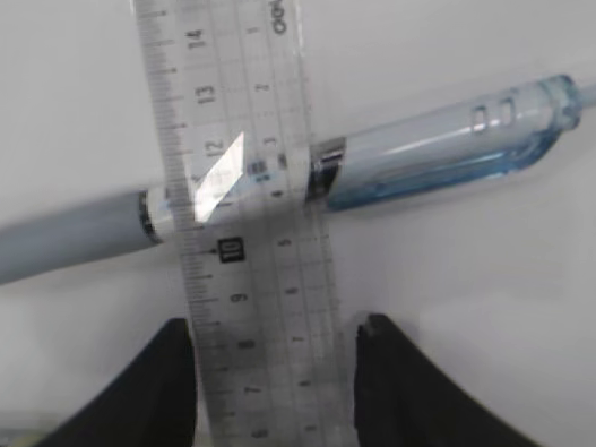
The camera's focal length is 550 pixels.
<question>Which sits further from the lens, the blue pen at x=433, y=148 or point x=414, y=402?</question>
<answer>the blue pen at x=433, y=148</answer>
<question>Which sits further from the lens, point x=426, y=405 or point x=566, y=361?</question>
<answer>point x=566, y=361</answer>
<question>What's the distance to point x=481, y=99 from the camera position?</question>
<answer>10.7 cm</answer>
